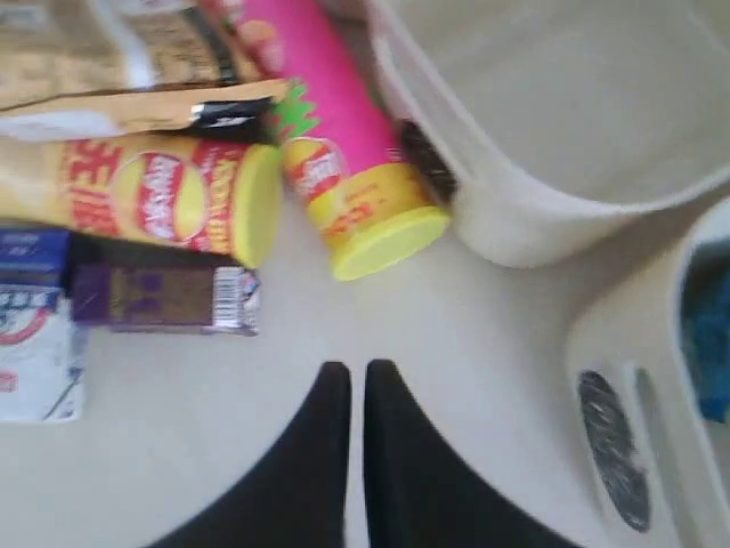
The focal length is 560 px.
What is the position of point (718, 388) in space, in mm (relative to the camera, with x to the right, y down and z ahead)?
(156, 61, 250)

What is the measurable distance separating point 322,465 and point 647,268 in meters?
0.184

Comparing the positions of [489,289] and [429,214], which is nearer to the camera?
[429,214]

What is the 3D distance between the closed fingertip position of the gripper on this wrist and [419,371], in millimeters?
211

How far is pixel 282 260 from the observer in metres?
0.346

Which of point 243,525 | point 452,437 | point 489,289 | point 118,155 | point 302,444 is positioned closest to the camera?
point 243,525

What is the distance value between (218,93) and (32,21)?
0.092 m

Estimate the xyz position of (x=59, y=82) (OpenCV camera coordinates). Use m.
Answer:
(-0.137, -0.076, 0.257)

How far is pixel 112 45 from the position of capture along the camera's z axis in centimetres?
27.1

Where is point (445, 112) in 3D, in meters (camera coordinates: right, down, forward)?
(0.033, -0.056, 0.230)

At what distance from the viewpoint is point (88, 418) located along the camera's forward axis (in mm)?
323

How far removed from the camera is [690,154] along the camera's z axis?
13.66 inches

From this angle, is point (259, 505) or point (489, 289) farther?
point (489, 289)

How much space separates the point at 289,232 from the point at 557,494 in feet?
0.698

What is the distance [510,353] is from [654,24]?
236 millimetres

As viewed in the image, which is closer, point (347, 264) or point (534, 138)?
point (347, 264)

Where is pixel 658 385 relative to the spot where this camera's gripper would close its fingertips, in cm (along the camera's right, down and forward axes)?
(10.4, 1.6, 7.9)

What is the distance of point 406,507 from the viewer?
0.067 m

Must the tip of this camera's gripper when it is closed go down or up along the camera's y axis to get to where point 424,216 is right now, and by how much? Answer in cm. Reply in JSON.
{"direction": "up", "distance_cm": 4.9}

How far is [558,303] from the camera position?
0.334 m

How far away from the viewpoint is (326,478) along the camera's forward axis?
74 millimetres

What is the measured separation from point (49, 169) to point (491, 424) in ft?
0.898

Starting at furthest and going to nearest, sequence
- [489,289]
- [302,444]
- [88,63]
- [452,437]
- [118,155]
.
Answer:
[489,289], [452,437], [118,155], [88,63], [302,444]

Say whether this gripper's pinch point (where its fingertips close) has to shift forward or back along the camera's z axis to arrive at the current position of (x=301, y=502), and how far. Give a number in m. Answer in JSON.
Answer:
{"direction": "back", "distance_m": 0.052}

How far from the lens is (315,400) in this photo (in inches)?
3.82

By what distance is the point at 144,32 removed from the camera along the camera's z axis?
288mm

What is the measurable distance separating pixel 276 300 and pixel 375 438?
0.850ft
